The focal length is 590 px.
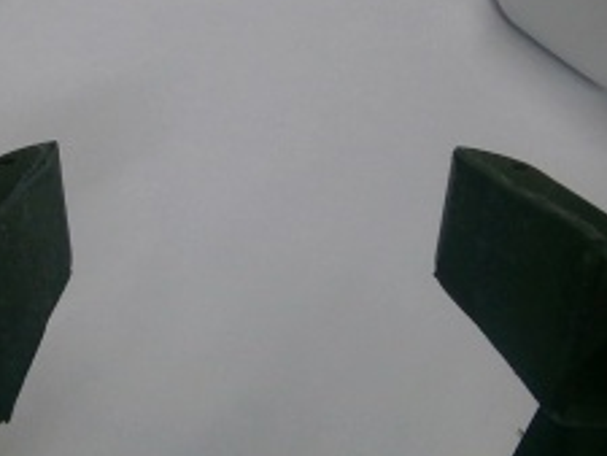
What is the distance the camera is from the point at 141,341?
0.182 meters

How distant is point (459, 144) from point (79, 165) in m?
0.193

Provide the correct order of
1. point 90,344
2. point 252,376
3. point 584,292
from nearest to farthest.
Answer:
point 584,292 → point 90,344 → point 252,376

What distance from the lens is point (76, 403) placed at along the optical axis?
0.165 m

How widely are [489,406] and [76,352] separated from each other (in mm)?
172

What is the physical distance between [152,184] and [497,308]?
5.33 inches

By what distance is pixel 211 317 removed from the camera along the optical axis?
0.199m

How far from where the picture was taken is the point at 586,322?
8.3 cm

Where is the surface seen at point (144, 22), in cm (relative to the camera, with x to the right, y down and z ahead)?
(-6.3, -8.1, 22.1)

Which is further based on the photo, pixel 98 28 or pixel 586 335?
pixel 98 28

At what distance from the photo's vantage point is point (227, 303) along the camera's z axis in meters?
0.204

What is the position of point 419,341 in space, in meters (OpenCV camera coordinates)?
(0.045, 0.046, 0.248)

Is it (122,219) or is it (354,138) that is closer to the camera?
(122,219)

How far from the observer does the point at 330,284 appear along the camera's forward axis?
232mm

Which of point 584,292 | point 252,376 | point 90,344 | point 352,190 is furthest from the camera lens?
point 352,190

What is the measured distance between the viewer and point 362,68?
0.284 metres

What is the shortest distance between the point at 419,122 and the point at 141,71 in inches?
5.56

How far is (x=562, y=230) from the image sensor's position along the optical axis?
0.281 ft

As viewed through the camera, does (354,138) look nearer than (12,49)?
No

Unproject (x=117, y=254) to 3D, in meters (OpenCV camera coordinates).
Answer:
(-0.061, 0.009, 0.186)

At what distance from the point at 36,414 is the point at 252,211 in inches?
4.05

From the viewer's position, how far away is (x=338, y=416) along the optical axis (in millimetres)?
215
